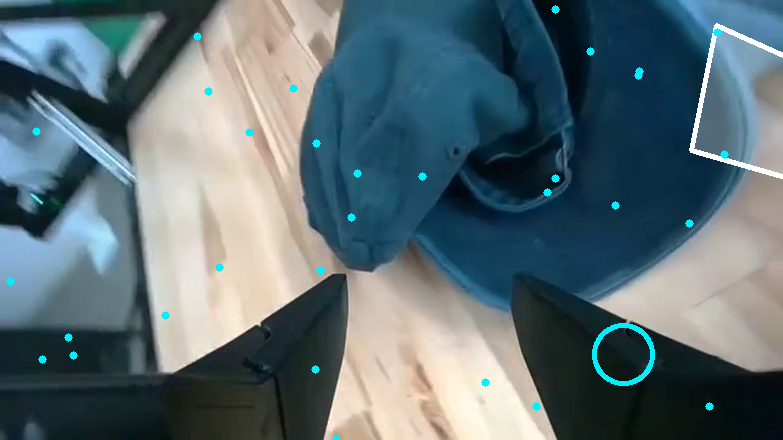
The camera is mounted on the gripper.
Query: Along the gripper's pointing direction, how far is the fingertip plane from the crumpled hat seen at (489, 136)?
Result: The crumpled hat seen at (489, 136): 4.1 inches.
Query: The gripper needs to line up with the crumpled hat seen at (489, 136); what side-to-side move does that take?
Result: Something like 1.3 inches right.
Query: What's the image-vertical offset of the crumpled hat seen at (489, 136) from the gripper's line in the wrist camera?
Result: About 1.0 inches up.
